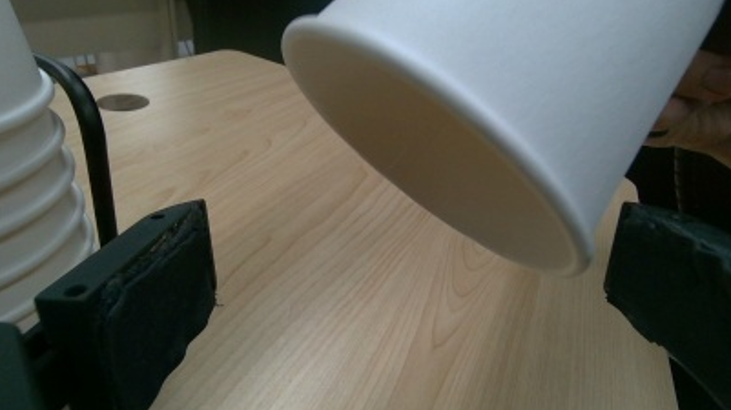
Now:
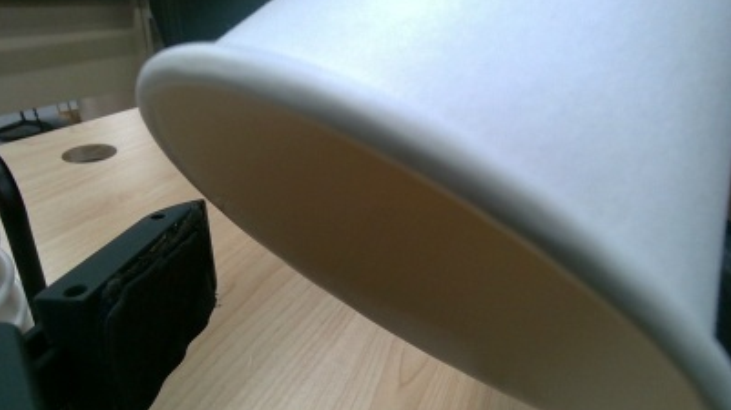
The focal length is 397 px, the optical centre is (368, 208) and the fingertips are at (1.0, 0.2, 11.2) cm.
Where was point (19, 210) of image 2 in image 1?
[100, 136]
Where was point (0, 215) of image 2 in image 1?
[83, 141]
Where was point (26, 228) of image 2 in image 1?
[104, 157]
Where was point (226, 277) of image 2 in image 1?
[258, 234]
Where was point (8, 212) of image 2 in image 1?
[90, 137]
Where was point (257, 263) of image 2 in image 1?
[293, 220]
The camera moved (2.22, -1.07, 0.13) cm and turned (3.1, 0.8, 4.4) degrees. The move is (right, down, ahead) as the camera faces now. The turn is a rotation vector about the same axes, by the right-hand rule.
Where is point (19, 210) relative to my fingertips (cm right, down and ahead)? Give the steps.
Match in image 1: (100, 136)
Lens distortion: small
With the camera's turn undone = (100, 136) rotated by (-3.1, -0.8, -4.4) degrees = (90, 178)
Shift in x = 90 - 19 = 71 px
Pixels from centre = 90 - 368 = -278 px
Depth = (focal length · move right - pixels from centre · move ahead) / shift = (397 · 2.22 - (-278) · 0.13) / 71 = (881.34 - (-36.14)) / 71 = 917.48 / 71 = 12.9 cm
Right of the camera ≈ -11.5 cm
Down from the camera ≈ 0.1 cm
Offset = (right, down, depth) - fingertips = (-11.5, 0.1, 12.9) - (1.0, 0.2, 11.2) = (-12.5, -0.1, 1.7) cm
Is that point where the fingertips would close? no
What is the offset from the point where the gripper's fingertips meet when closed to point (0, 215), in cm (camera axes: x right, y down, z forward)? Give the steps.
Match in image 1: (83, 141)
Lens distortion: small
With the camera's turn undone = (83, 141) rotated by (-3.1, -0.8, -4.4) degrees = (73, 185)
Shift in x = 73 - 0 = 73 px
Pixels from centre = 73 - 368 = -295 px
Depth = (focal length · move right - pixels from centre · move ahead) / shift = (397 · 2.22 - (-295) · 0.13) / 73 = (881.34 - (-38.35)) / 73 = 919.69 / 73 = 12.6 cm
Right of the camera = (x - centre x) · depth / focal length = (0 - 368) · 12.6 / 397 = -11.7 cm
Down from the camera = (y - centre y) · depth / focal length = (215 - 208) · 12.6 / 397 = 0.2 cm
Offset = (right, down, depth) - fingertips = (-11.7, 0.2, 12.6) - (1.0, 0.2, 11.2) = (-12.7, 0.0, 1.4) cm
Is that point where the fingertips would close? no
